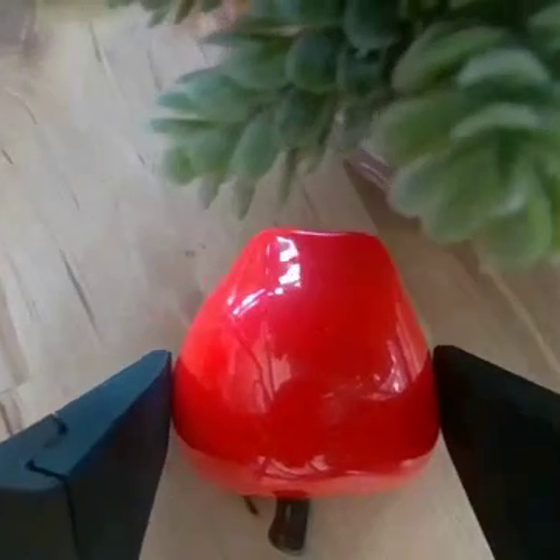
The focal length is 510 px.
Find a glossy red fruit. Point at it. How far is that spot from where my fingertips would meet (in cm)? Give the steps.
Where the fingertips would meet: at (312, 366), depth: about 10.9 cm
Glossy red fruit: at (304, 366), depth: about 9.0 cm
Ahead = object depth - fingertip depth = 9.0 - 10.9 = -1.9 cm
Right of the fingertips: about -0.3 cm
Down from the fingertips: about -0.3 cm
Total distance = sqrt(ahead^2 + right^2 + down^2) = sqrt((-1.9)^2 + (-0.3)^2 + (-0.3)^2) = 1.9 cm
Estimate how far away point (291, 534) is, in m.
0.105
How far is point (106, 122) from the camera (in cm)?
13.1
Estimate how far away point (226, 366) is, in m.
0.093
